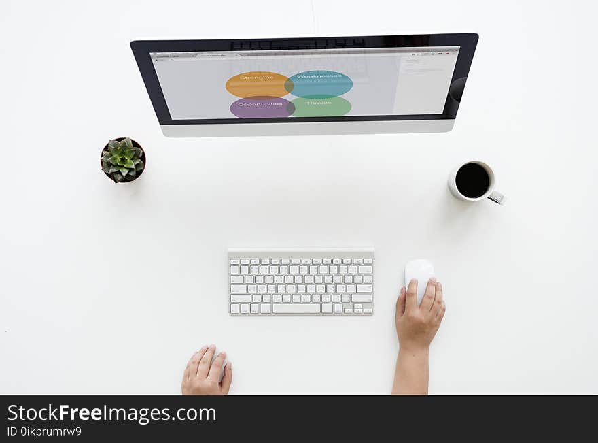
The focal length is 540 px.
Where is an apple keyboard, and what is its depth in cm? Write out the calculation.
Position in the image: (300, 282)
Opposite edges: (228, 282), (372, 281)
Size in the image = sqrt((372 - 228)^2 + (282 - 281)^2) = 144 px
Actual size ≈ 29.2 cm
Distance from the camera = focal length * actual size / size in the image = 540 * 29.2 / 144 = 109.5 cm
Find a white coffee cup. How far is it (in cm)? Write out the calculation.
Position in the image: (485, 193)
Opposite edges: (448, 175), (503, 195)
Size in the image = sqrt((503 - 448)^2 + (195 - 175)^2) = 59 px
Actual size ≈ 11.1 cm
Distance from the camera = focal length * actual size / size in the image = 540 * 11.1 / 59 = 101.6 cm
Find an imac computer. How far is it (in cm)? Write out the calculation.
Position in the image: (305, 85)
Opposite edges: (147, 88), (463, 82)
Size in the image = sqrt((463 - 147)^2 + (88 - 82)^2) = 316 px
Actual size ≈ 49.8 cm
Distance from the camera = focal length * actual size / size in the image = 540 * 49.8 / 316 = 85.1 cm
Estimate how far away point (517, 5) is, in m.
1.081
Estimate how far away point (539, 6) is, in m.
1.081
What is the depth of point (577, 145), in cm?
109.4
